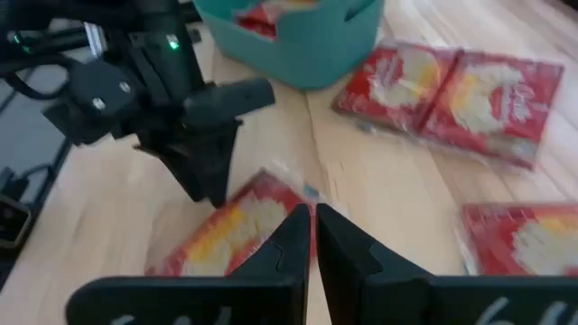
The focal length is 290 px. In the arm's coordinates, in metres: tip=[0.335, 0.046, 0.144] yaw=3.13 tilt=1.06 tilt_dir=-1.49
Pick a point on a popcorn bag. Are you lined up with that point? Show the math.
Popcorn bag: at (517, 236)
Spot straight below the gripper: (334, 314)
Error right in the image: about 0.147 m
Error up in the image: about 0.046 m
Image right, in the arm's axes = (cos(yaw), sin(yaw)) = (cos(3.13), sin(3.13)) = (-1.000, 0.012)
Image up, in the arm's axes = (-sin(yaw), cos(yaw)) = (-0.012, -1.000)
Move = error right * image right + error up * image up = 0.147 * (-1.000, 0.012) + 0.046 * (-0.012, -1.000) = (-0.148, -0.044) m
New position = tip + move = (0.335, 0.046) + (-0.148, -0.044) = (0.187, 0.002) m
Distance to move = sqrt((-0.148)^2 + (-0.044)^2) = 0.154 m
Lined up (within 0.02 m)? 0.154 >= 0.02, so no
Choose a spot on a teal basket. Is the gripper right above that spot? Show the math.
Teal basket: at (323, 41)
Spot straight below the gripper: (334, 314)
Error right in the image: about 0.020 m (as if seen from straight overhead; perspective puts the point's pixel left of the landing spot)
Error up in the image: about 0.256 m
Image right, in the arm's axes = (cos(yaw), sin(yaw)) = (cos(3.13), sin(3.13)) = (-1.000, 0.012)
Image up, in the arm's axes = (-sin(yaw), cos(yaw)) = (-0.012, -1.000)
Move = error right * image right + error up * image up = 0.020 * (-1.000, 0.012) + 0.256 * (-0.012, -1.000) = (-0.023, -0.256) m
New position = tip + move = (0.335, 0.046) + (-0.023, -0.256) = (0.312, -0.210) m
Distance to move = sqrt((-0.023)^2 + (-0.256)^2) = 0.257 m
Lined up (within 0.02 m)? 0.257 >= 0.02, so no
